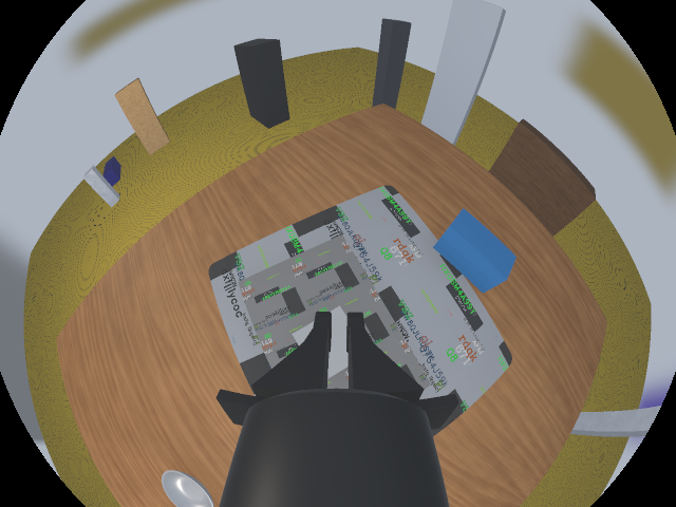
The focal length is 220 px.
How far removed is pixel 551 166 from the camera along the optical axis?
0.882 metres

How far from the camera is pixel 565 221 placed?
967 mm

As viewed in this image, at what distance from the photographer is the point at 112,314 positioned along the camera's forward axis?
9.79 inches

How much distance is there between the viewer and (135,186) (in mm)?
1659

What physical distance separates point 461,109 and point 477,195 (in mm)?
1324

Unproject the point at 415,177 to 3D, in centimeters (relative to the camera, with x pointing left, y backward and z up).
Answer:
(-14.5, -38.2, 14.1)

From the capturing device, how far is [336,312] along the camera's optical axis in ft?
0.675

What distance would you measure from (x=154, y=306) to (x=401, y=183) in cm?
47.1

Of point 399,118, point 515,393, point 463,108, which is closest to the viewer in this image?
point 515,393

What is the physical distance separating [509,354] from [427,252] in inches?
8.26

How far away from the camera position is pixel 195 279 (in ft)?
0.944

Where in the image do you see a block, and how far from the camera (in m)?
[475, 251], 0.250 m

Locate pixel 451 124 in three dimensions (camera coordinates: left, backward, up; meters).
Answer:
(-0.839, -1.304, 0.956)

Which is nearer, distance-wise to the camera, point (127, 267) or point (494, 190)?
point (127, 267)

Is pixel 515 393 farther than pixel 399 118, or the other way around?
pixel 399 118

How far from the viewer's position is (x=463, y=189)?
37.6cm

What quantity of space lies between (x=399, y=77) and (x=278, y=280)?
2.522m

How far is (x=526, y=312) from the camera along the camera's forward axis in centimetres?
26.8

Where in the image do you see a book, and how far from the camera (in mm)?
[321,288], 270 mm
